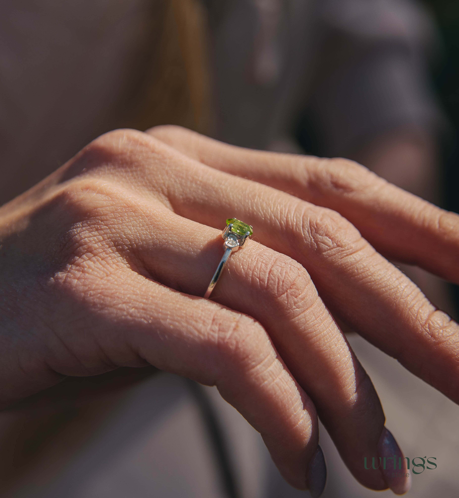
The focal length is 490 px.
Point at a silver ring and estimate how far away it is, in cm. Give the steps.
Pixel: (230, 244)
Endpoints: (206, 297), (241, 222)
Size in the image = sqrt((241 - 206)^2 + (297 - 222)^2) = 83 px
Real size: about 2.0 cm
Distance from the camera = focal length * real size / size in the image = 490 * 2.0 / 83 = 11.8 cm
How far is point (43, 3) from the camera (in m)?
0.164
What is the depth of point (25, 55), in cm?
16.7
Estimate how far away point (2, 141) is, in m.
0.176
